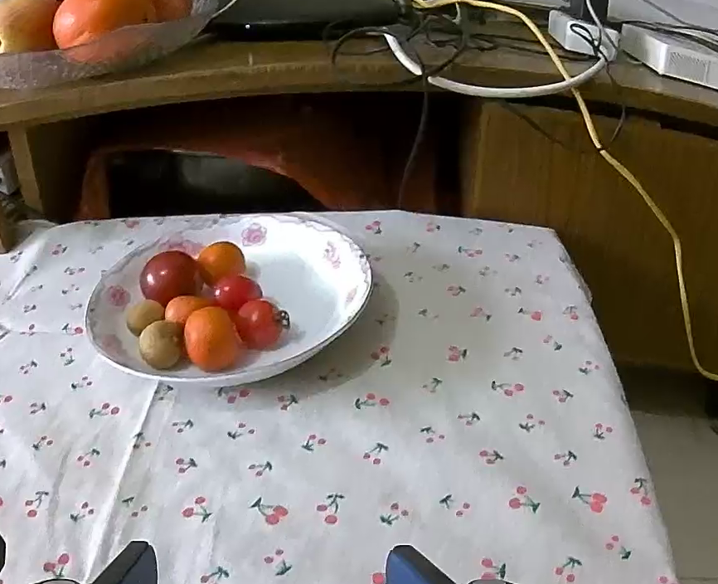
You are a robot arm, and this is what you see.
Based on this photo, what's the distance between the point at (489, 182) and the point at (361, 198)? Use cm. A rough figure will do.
13 cm.

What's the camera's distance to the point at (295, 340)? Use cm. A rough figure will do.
37 cm.

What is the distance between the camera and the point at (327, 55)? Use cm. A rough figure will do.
48 cm.

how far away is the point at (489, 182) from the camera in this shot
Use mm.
514 mm.

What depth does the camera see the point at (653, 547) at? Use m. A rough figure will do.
0.25 m.

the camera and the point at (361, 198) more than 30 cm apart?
Yes.

